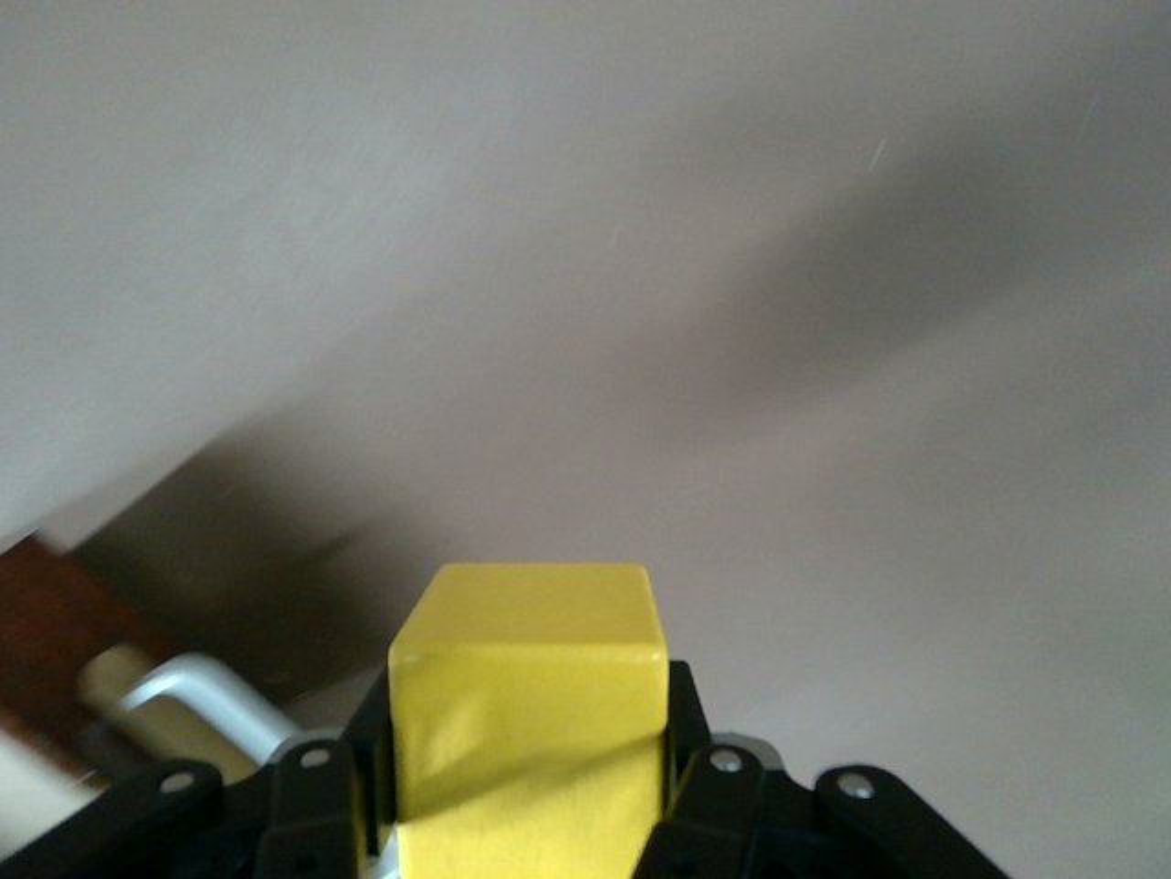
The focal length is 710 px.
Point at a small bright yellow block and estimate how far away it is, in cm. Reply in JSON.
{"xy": [526, 667], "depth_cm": 12.1}
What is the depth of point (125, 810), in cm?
10.1
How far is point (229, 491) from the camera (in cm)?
42.6
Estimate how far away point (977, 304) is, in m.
0.363
